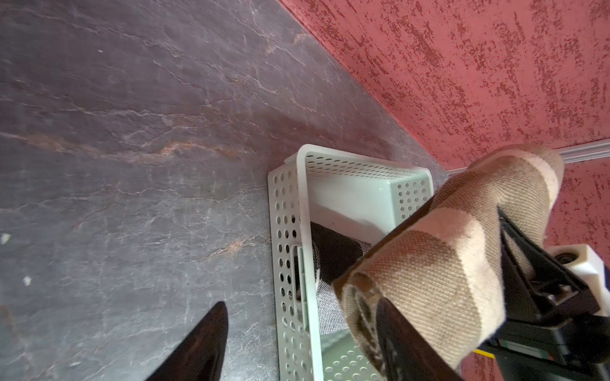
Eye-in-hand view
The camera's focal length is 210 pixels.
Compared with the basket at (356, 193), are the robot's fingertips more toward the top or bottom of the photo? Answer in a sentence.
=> The robot's fingertips are closer to the bottom edge than the basket at (356, 193).
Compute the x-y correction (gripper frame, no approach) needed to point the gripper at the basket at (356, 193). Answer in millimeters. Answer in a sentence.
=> The gripper should go 99 mm right and 98 mm down.
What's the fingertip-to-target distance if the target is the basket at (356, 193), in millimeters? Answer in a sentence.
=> The basket is 318 mm away.
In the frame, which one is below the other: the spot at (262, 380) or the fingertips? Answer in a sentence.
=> The spot at (262, 380) appears below the fingertips in the frame.
